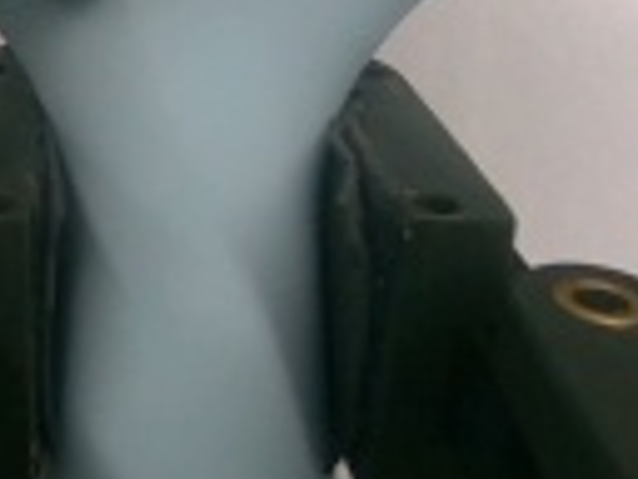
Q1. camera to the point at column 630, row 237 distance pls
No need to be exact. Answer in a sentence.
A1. The z-distance from the camera to the point at column 630, row 237 is 202 mm.

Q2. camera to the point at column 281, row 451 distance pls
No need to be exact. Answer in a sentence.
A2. The z-distance from the camera to the point at column 281, row 451 is 86 mm.

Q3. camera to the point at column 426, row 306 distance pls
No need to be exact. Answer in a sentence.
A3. The z-distance from the camera to the point at column 426, row 306 is 78 mm.

